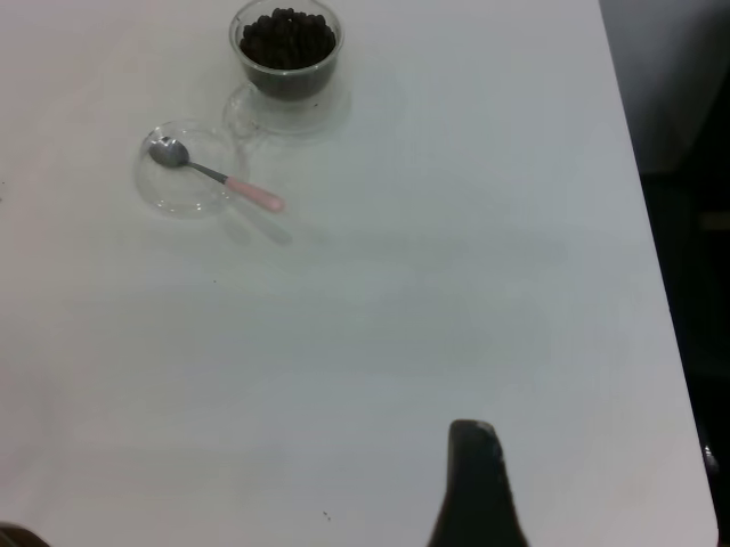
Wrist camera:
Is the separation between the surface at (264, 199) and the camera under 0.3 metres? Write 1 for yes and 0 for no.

0

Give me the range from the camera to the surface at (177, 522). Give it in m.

0.426 metres

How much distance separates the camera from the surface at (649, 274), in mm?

523 millimetres

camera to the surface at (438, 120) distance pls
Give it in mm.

585 millimetres

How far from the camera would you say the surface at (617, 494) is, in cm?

44.5 centimetres

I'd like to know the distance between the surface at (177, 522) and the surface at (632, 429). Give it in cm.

29.9 centimetres

